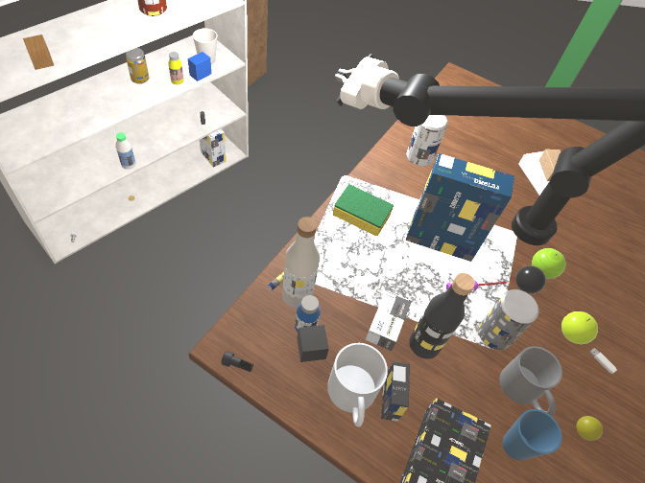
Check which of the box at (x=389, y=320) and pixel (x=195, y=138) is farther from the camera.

pixel (x=195, y=138)

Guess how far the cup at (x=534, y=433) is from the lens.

approx. 900 millimeters

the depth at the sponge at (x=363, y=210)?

approx. 1127 millimeters

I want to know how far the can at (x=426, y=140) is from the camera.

approx. 1199 millimeters

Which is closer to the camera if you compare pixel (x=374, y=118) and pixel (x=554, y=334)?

pixel (x=554, y=334)

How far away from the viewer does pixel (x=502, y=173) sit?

approx. 984 millimeters

